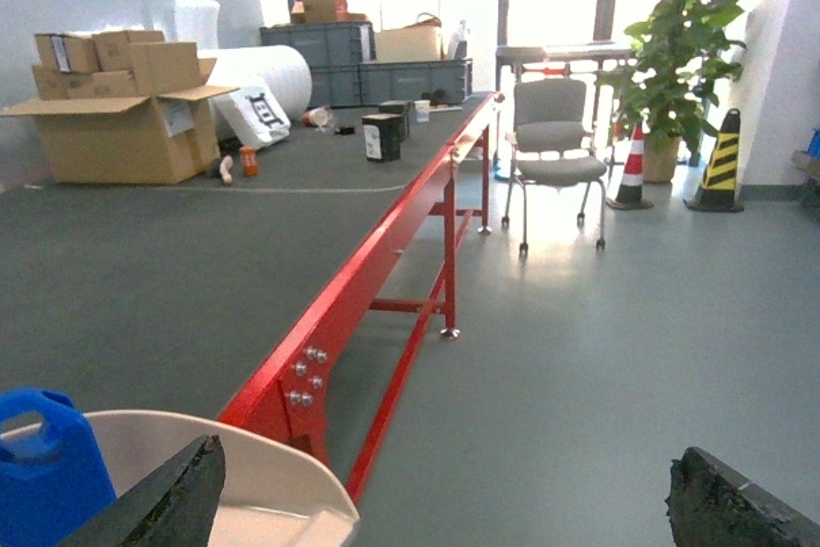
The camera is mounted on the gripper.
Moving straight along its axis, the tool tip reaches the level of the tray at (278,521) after 0.110 m.
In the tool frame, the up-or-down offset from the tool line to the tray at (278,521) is 0.145 m down.
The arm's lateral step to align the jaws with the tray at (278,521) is 0.068 m left.
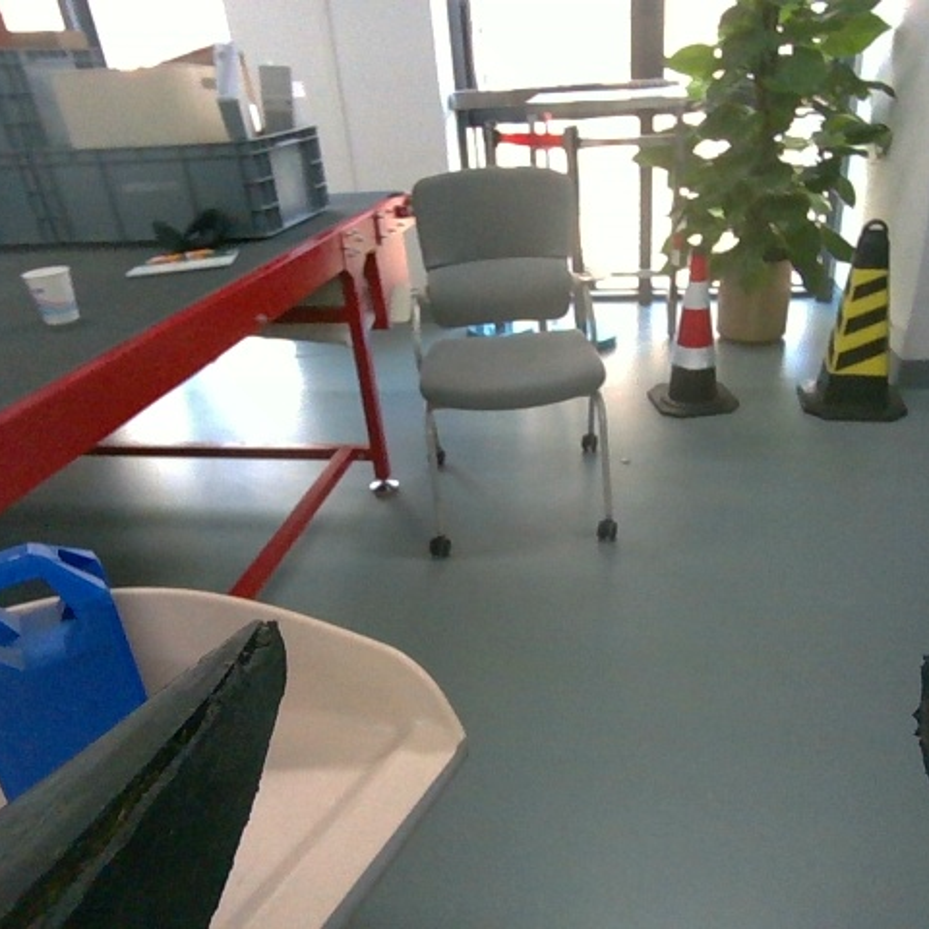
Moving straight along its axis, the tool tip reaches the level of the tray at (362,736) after 0.115 m.
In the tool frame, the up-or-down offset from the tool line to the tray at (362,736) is 0.147 m down.
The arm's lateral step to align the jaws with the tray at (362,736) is 0.069 m left.
